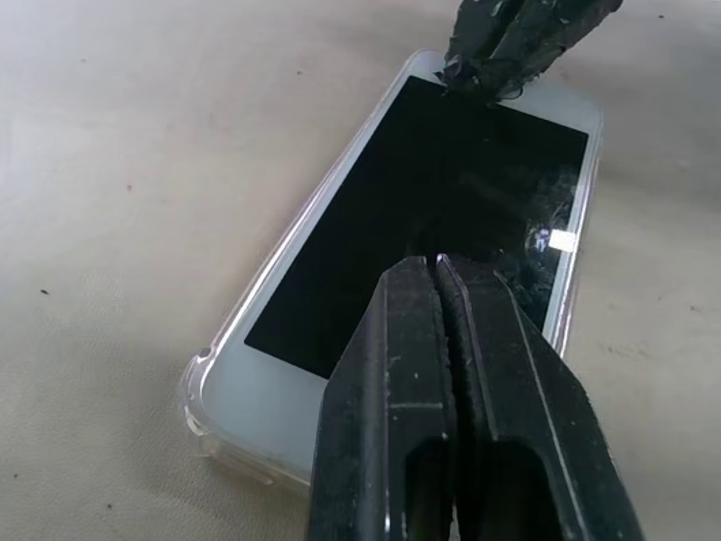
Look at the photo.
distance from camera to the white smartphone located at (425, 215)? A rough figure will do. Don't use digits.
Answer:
Five inches
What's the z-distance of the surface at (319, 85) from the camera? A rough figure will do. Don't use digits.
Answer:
Six inches
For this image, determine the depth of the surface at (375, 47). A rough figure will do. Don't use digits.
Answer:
Seven inches
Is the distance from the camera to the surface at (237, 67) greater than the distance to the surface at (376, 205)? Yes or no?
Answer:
Yes
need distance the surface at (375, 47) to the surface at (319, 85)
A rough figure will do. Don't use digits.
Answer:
One inch
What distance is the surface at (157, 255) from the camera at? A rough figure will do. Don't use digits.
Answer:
Five inches
